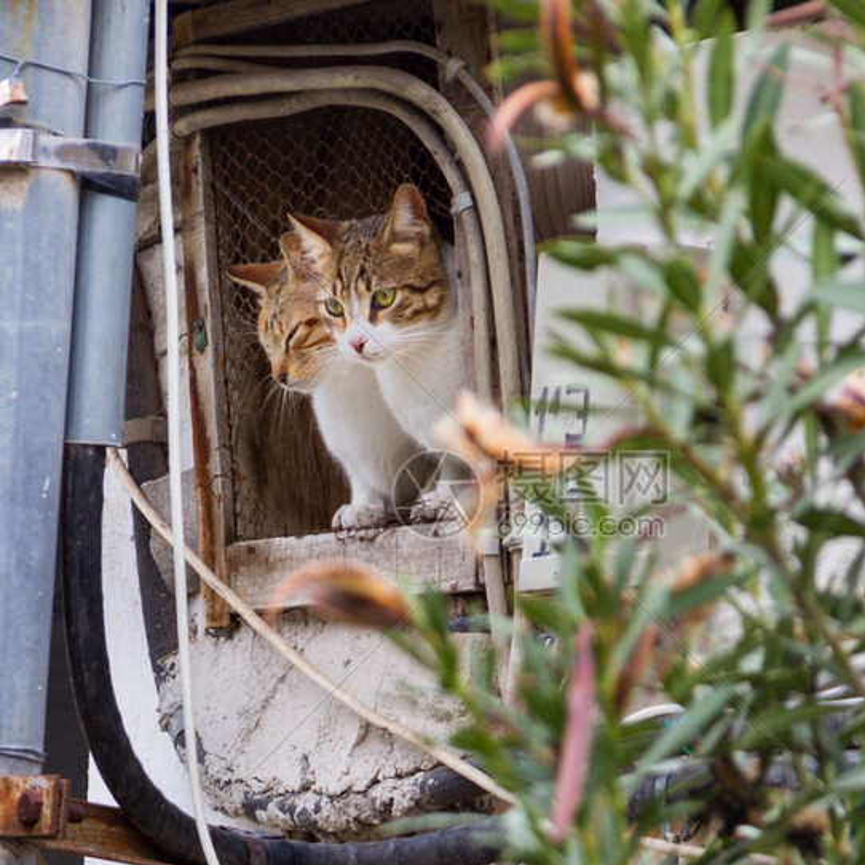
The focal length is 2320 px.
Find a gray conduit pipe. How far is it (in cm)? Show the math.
Location: (465, 219)
Endpoints: (326, 90), (508, 645)
Apparent span = sqrt((508 - 326)^2 + (645 - 90)^2) = 584 px
Real span: about 54.1 cm
Distance from the camera = focal length * real span / apparent span = 2320 * 54.1 / 584 = 214.9 cm
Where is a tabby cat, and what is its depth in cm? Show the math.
Location: (331, 383)
Endpoints: (270, 262), (391, 514)
Apparent span = sqrt((391 - 270)^2 + (514 - 262)^2) = 280 px
Real span: about 27.8 cm
Distance from the camera = focal length * real span / apparent span = 2320 * 27.8 / 280 = 230.3 cm
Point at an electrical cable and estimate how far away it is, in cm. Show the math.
Location: (447, 69)
Endpoints: (192, 47), (533, 216)
Apparent span = sqrt((533 - 192)^2 + (216 - 47)^2) = 381 px
Real span: about 34.8 cm
Distance from the camera = focal length * real span / apparent span = 2320 * 34.8 / 381 = 211.9 cm
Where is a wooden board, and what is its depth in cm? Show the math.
Location: (205, 369)
Endpoints: (195, 134), (219, 623)
Apparent span = sqrt((219 - 195)^2 + (623 - 134)^2) = 490 px
Real span: about 47.7 cm
Distance from the camera = focal length * real span / apparent span = 2320 * 47.7 / 490 = 225.8 cm
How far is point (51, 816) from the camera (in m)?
1.633
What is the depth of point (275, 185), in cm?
239.4
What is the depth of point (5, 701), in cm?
164.1
